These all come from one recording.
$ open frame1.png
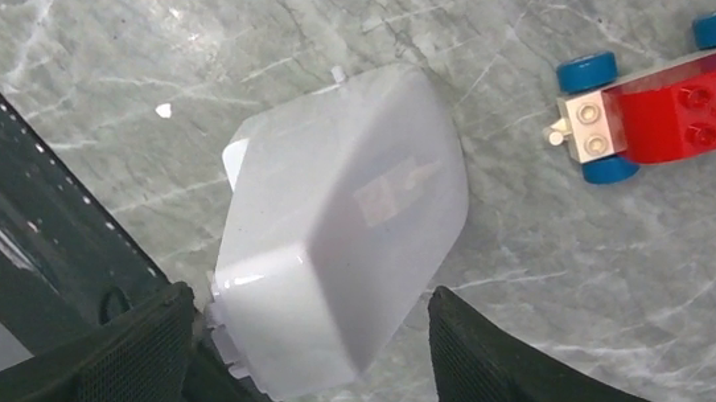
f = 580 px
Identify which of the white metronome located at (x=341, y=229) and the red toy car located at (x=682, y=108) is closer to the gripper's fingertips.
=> The white metronome.
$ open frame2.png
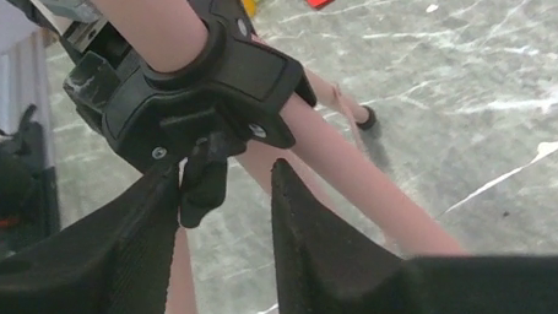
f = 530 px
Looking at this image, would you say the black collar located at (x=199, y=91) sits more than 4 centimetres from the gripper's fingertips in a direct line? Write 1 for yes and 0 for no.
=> 0
